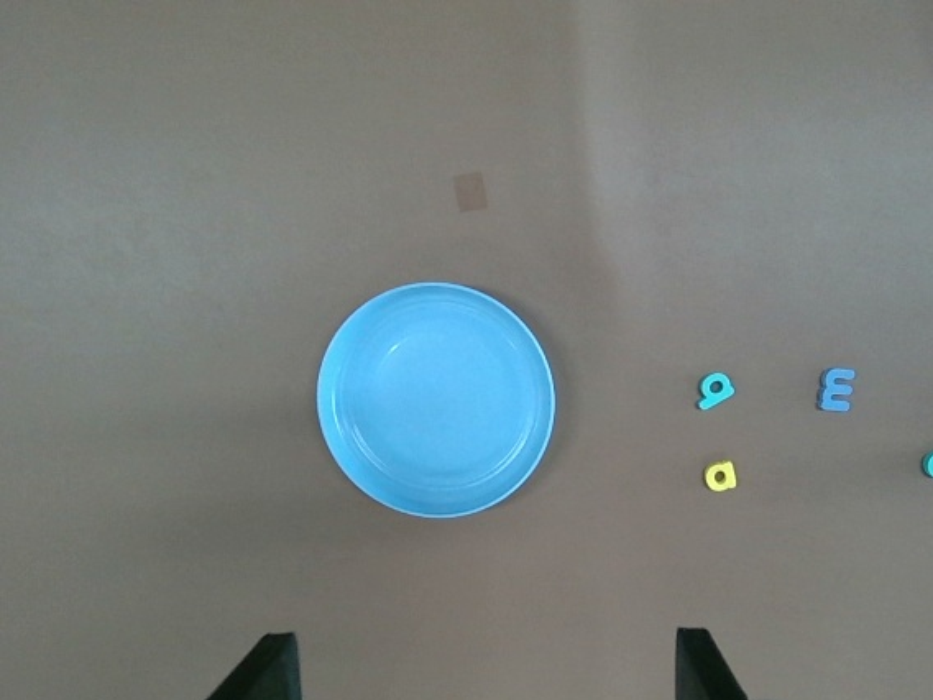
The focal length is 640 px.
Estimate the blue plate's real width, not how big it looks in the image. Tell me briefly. Best guess: 7.8in.
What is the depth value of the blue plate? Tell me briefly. Depth: 21.5in.
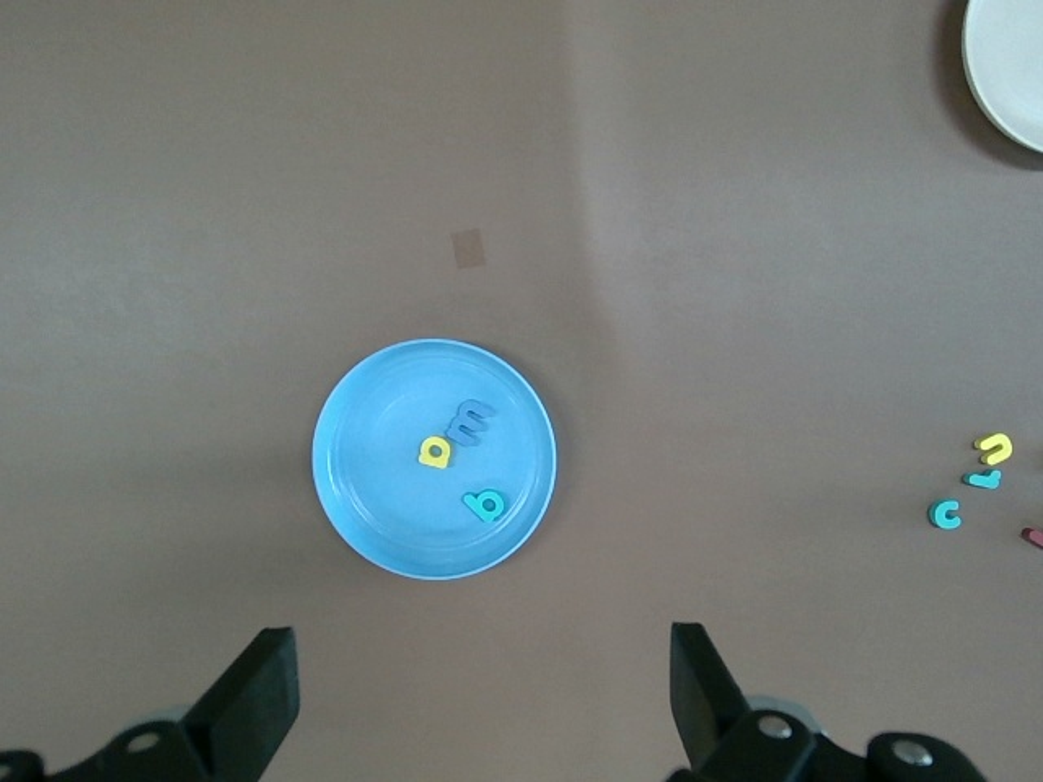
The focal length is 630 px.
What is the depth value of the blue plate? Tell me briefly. Depth: 21.1in.
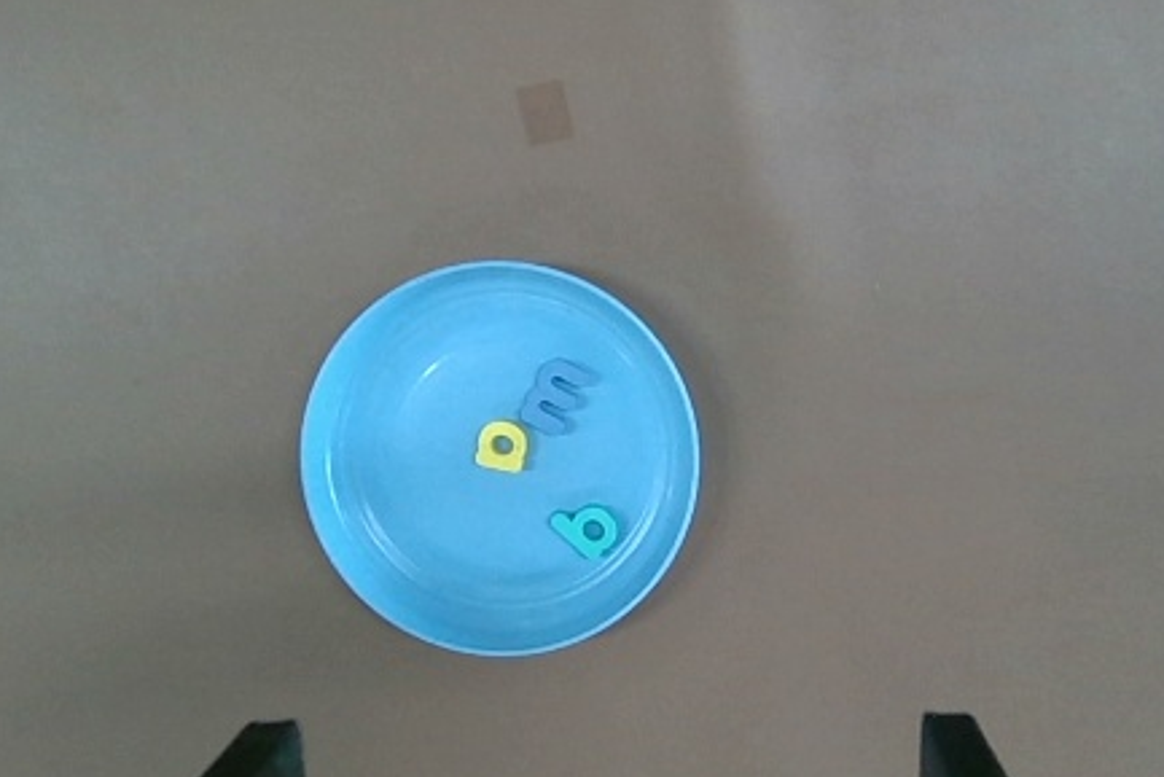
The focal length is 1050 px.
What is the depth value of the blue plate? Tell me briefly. Depth: 21.3in.
